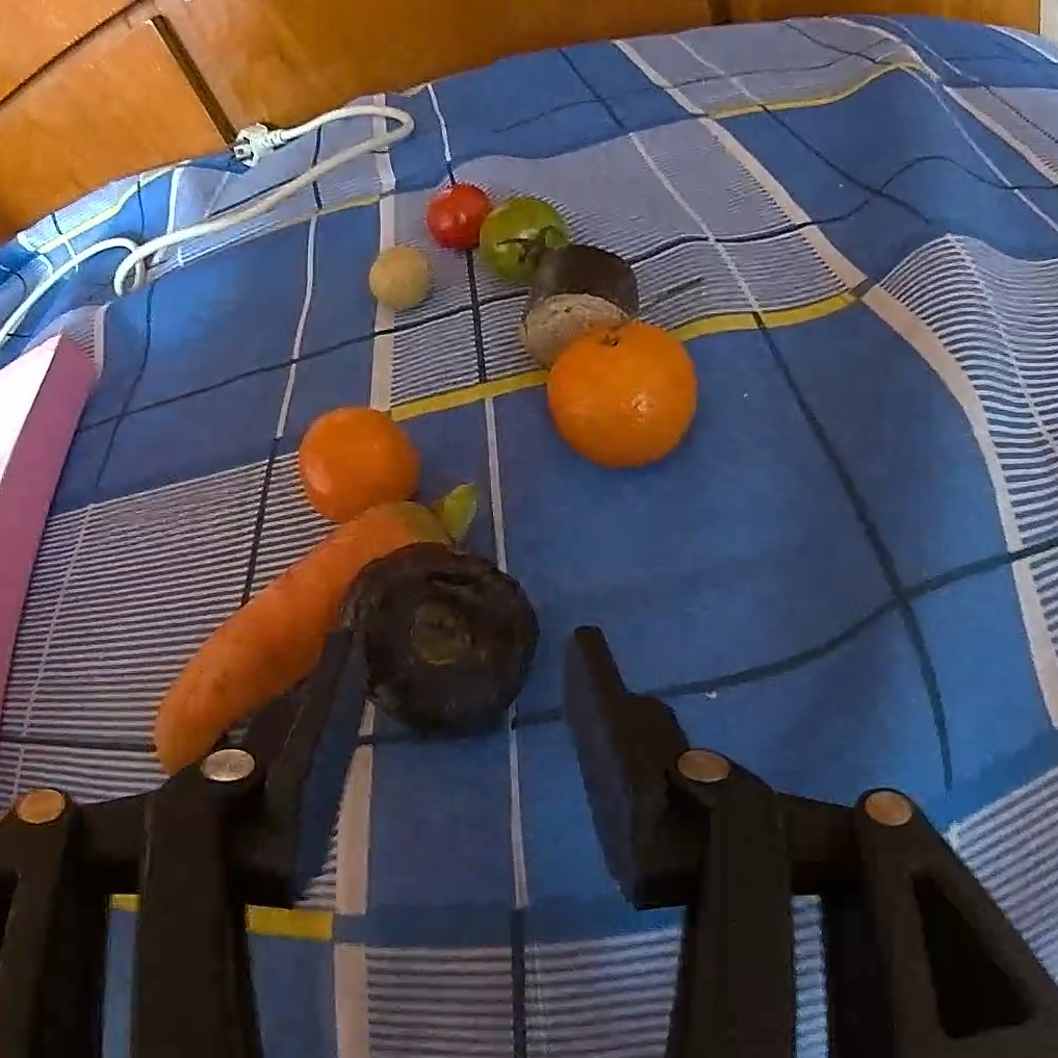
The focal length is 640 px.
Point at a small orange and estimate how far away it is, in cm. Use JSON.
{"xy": [624, 387], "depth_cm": 15.6}
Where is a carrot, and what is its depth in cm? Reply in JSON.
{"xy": [266, 645], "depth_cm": 14.5}
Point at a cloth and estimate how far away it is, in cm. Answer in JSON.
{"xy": [972, 537], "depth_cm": 10.9}
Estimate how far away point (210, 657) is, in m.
0.147
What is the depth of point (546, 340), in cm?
18.5
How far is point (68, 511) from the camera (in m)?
0.241
